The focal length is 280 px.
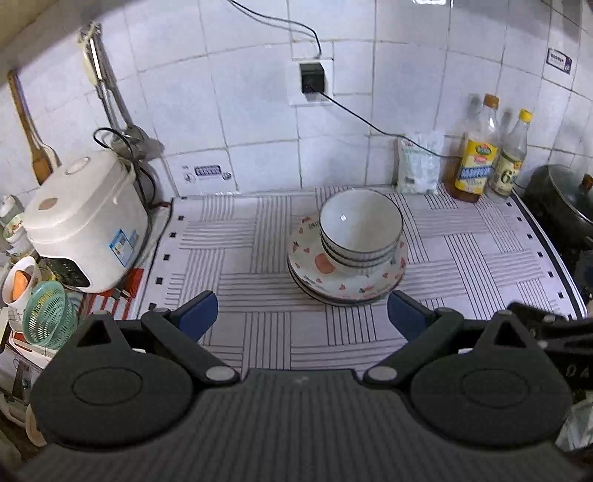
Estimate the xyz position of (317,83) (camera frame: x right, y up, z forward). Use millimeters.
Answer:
(32, 268, 449)

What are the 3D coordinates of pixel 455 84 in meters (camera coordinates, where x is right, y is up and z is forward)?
(0.337, 0.321, 0.469)

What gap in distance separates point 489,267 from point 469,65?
16.90 inches

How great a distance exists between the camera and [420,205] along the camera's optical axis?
57.3 cm

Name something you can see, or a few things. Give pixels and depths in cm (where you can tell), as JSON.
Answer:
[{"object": "rice cooker", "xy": [83, 219], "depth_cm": 32.7}, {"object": "plates", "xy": [315, 273], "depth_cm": 40.9}, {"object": "bowls", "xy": [360, 232]}]

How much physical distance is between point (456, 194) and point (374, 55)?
36.3 cm

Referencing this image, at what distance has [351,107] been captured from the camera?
19.94 inches

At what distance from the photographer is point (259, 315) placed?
0.41 m

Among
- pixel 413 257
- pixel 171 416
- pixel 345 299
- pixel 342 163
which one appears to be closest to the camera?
pixel 171 416

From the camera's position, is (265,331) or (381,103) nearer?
(265,331)

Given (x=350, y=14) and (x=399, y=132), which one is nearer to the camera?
(x=350, y=14)

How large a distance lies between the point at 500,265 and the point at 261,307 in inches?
18.12

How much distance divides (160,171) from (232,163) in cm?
16.8

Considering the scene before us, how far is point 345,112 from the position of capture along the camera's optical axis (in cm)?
51.3

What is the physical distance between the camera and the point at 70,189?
1.059ft

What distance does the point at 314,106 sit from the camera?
19.78 inches

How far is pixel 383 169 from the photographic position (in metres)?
0.60

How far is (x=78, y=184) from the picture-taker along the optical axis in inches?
13.10
